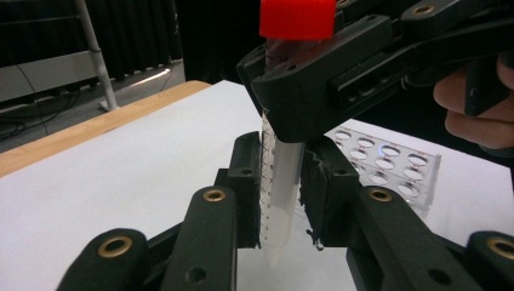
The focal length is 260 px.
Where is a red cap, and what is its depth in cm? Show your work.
Location: (295, 20)
Endpoints: (261, 20), (333, 20)
Span in the image = 333 - 261 = 72 px
Real span: about 2.0 cm
Depth = focal length * real span / span in the image = 260 * 2.0 / 72 = 7.2 cm
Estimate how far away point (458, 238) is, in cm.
25.6
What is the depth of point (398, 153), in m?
0.251
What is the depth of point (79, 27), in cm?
177.1
